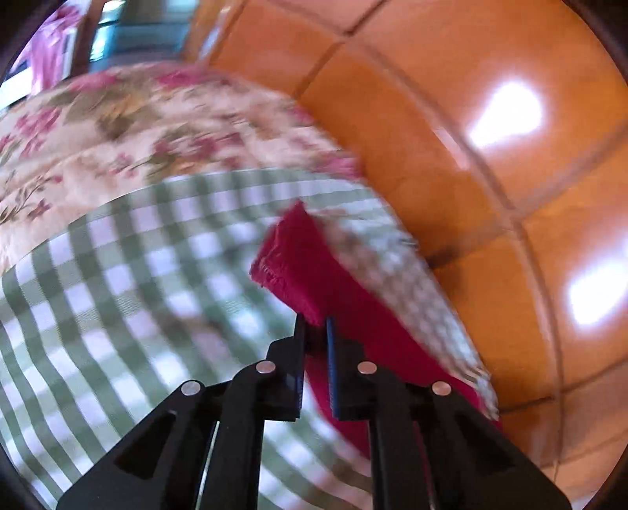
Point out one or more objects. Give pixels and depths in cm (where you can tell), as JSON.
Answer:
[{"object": "floral quilt", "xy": [118, 130]}, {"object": "checked sheet", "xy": [118, 294], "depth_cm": 9.3}]

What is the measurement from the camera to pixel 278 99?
0.296 metres

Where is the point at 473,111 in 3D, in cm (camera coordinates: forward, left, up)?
(22.8, -22.1, 21.0)

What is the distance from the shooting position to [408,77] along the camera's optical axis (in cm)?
26.0

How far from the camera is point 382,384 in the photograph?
67 millimetres

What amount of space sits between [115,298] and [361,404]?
0.120m

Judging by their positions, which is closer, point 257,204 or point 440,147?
point 257,204

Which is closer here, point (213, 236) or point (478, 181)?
point (213, 236)

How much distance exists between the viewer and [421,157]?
306 millimetres

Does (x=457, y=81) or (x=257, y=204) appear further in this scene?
(x=457, y=81)

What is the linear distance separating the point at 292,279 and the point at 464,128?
317 mm

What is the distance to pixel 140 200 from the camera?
11.4cm

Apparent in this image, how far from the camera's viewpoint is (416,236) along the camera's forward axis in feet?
1.171

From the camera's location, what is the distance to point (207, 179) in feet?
0.492

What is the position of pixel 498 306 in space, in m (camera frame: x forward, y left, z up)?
(0.302, -0.301, -0.071)

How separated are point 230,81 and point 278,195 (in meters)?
0.201

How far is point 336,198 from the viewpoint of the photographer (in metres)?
0.247

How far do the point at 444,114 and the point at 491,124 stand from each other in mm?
71
